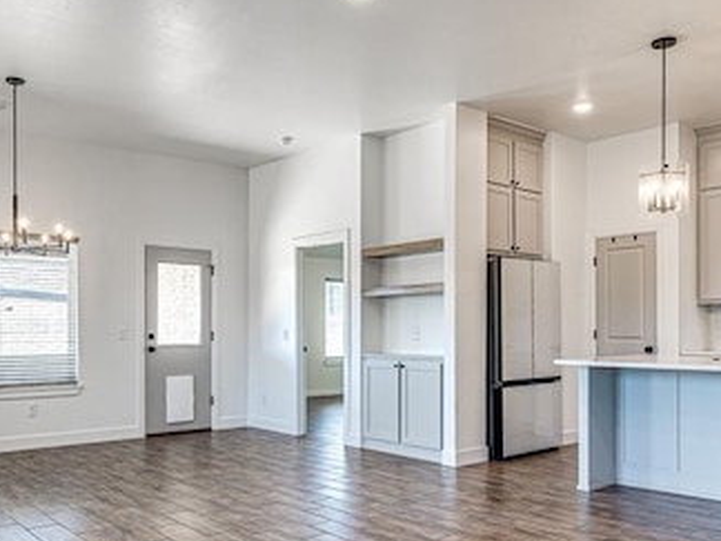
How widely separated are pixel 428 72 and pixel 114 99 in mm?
2635

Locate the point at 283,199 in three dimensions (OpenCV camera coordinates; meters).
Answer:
(-0.91, -0.80, 8.21)

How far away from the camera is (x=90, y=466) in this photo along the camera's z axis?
593 cm

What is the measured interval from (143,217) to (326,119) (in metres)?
2.48

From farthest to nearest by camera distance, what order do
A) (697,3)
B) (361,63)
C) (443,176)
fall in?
(443,176) → (361,63) → (697,3)

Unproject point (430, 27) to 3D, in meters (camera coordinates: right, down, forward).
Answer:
(0.43, -1.53, 4.72)

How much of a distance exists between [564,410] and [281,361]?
125 inches

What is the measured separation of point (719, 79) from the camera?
5.82 metres

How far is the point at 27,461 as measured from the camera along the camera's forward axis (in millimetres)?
6095

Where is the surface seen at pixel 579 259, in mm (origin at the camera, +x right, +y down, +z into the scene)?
(2301, -86, 7632)

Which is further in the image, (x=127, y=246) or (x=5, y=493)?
(x=127, y=246)

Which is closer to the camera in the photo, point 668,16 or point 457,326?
point 668,16

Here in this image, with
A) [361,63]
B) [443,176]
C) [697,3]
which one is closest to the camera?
[697,3]

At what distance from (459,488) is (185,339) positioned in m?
4.08

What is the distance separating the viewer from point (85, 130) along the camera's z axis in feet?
22.8

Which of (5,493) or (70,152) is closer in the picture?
(5,493)

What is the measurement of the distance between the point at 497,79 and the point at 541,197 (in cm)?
192

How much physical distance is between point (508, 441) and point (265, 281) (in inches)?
138

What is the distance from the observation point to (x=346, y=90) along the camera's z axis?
5.90m

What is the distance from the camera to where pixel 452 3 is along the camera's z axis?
437 centimetres

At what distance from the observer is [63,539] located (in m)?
3.82

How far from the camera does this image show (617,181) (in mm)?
7537

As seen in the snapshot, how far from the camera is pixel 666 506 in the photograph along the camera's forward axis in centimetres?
469
